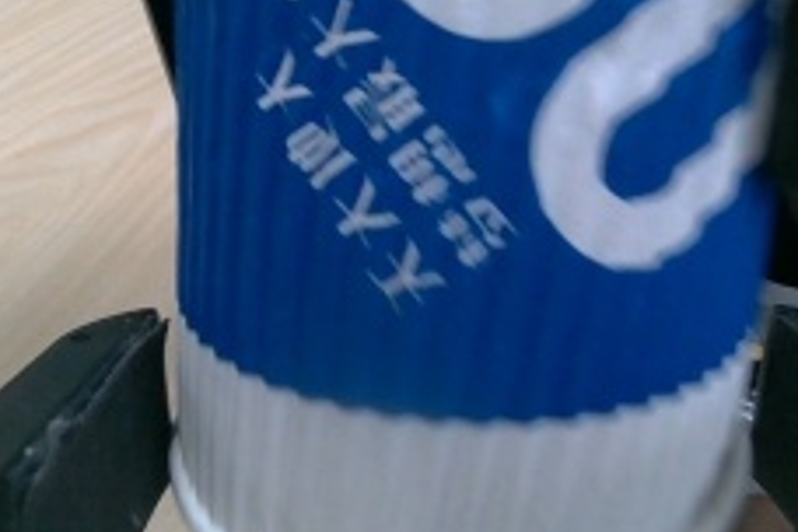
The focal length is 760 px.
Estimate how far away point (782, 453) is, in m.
0.09
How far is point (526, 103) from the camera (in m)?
0.06
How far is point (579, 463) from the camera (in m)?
0.07
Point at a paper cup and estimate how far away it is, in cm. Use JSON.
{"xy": [474, 54], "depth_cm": 5.8}
